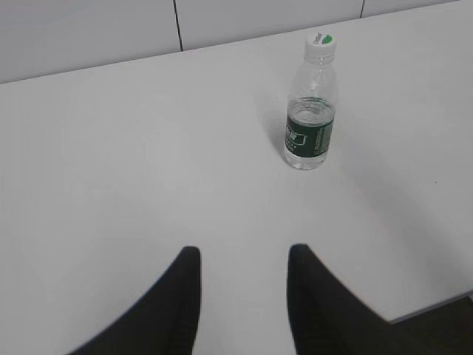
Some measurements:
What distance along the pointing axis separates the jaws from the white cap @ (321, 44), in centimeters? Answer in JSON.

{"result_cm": 28.0}

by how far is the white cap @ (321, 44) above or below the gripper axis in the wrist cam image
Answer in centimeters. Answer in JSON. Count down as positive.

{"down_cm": -6.0}

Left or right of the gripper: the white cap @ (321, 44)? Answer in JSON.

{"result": "right"}

